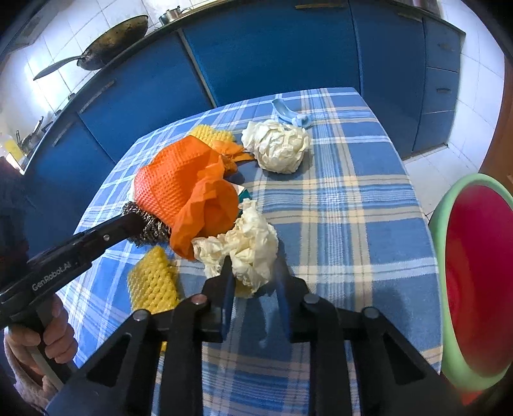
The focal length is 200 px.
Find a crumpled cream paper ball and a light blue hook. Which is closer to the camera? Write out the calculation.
Crumpled cream paper ball: pixel (247, 243), depth ≈ 11.3 cm
Light blue hook: pixel (290, 114), depth ≈ 25.1 cm
Depths: 11.3 < 25.1
Answer: crumpled cream paper ball
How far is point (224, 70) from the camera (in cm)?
40.2
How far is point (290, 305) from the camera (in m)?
0.075
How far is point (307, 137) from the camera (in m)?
0.172
